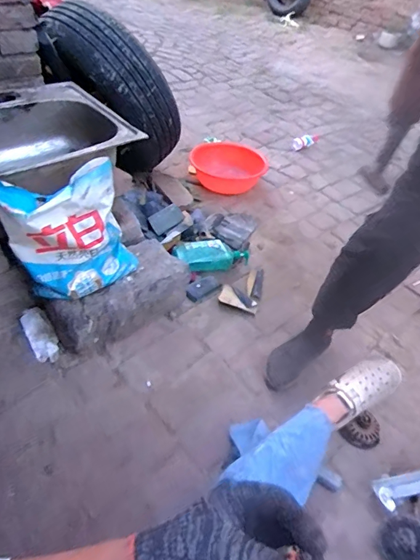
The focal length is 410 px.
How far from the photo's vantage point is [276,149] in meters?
2.256

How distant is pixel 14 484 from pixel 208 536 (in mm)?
773

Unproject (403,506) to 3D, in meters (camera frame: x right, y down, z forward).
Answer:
(0.432, 0.503, 0.932)

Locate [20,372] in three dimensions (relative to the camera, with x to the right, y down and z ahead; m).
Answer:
(-0.503, 0.243, 1.098)

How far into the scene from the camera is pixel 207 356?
1.248 m

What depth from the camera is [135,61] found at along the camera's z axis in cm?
135.7

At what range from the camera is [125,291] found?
3.712 feet

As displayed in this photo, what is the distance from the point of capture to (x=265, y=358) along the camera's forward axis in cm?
124.6

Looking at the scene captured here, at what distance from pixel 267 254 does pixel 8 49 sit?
1.116m

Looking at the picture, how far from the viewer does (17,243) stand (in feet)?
3.104

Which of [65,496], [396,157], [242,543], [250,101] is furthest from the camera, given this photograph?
[250,101]

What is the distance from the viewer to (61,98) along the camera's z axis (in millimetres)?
1263

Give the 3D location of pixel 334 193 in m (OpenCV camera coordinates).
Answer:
(0.618, -0.431, 1.993)

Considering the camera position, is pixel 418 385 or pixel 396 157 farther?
pixel 418 385

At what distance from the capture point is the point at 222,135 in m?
2.372

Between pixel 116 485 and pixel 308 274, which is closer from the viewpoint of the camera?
pixel 116 485

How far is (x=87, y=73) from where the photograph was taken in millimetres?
1322

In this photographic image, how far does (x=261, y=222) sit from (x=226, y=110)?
3.529ft

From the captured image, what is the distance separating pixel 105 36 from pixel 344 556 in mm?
1602

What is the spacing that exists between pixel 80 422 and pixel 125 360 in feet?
0.666

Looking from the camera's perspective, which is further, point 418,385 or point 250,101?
point 250,101

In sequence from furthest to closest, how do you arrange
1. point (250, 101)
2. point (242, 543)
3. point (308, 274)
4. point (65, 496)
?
point (250, 101)
point (308, 274)
point (65, 496)
point (242, 543)

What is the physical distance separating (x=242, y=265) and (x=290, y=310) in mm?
264
